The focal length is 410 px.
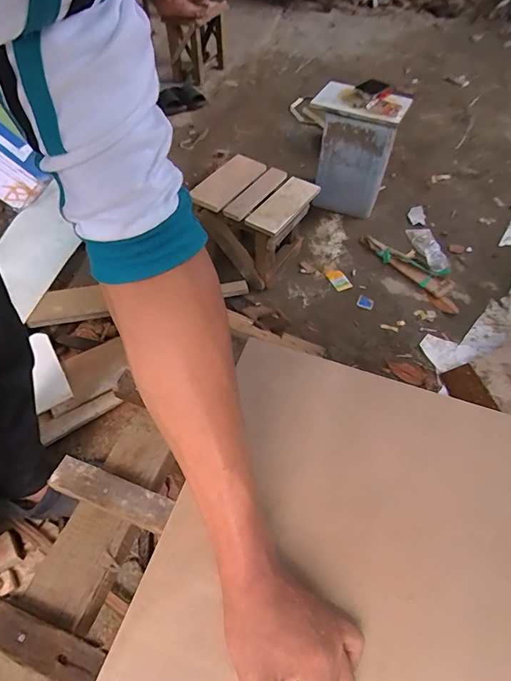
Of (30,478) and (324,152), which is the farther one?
(324,152)

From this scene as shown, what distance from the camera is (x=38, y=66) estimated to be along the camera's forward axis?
0.175m

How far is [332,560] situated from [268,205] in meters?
1.042

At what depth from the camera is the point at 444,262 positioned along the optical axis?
4.717 ft

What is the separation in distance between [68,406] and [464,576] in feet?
2.942

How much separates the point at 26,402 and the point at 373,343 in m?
0.956

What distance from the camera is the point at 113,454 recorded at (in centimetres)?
45.5

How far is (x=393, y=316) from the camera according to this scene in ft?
4.328

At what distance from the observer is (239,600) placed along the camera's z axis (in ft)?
0.952

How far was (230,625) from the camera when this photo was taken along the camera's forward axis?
0.290m

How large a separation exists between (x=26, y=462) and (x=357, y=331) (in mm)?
959

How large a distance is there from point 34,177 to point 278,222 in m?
1.053

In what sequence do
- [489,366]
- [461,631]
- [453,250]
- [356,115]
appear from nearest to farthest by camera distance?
[461,631] < [489,366] < [356,115] < [453,250]

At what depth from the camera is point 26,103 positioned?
0.187 meters

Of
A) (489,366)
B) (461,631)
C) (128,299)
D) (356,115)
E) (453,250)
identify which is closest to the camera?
(128,299)

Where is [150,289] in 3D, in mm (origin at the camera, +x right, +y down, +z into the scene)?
(-68, -33, 264)

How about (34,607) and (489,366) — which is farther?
(489,366)

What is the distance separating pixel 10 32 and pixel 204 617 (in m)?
0.408

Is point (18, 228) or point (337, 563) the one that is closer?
point (337, 563)

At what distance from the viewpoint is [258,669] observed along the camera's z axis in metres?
0.274

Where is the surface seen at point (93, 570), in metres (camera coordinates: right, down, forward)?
(-0.153, 0.219, 0.384)

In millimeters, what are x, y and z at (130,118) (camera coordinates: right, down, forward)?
(-64, -113, 207)

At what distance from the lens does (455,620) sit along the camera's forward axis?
34.8 centimetres
